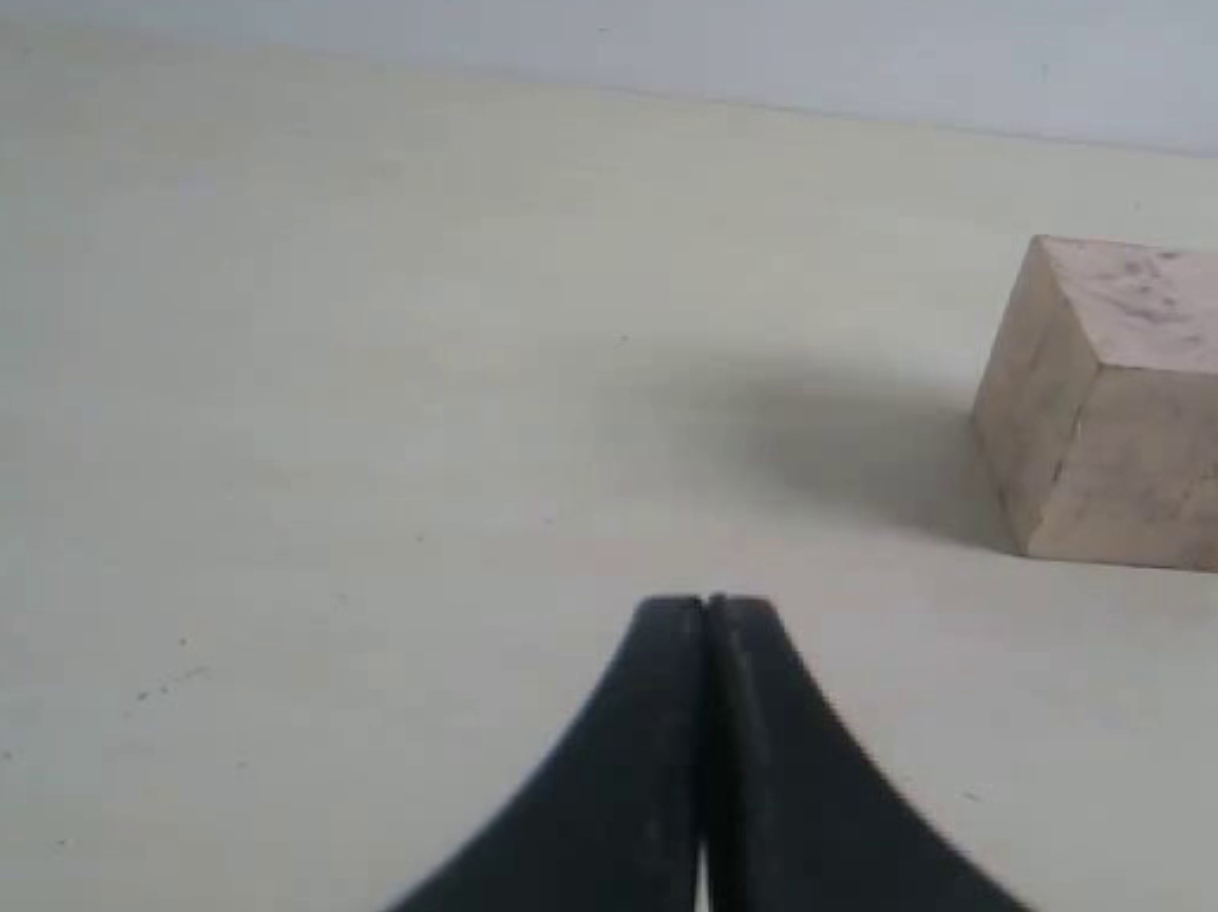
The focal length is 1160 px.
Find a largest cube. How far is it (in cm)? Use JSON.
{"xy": [1159, 401], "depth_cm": 33.8}
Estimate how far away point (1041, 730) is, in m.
0.323
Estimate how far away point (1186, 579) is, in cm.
37.6
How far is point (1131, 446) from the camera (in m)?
0.348
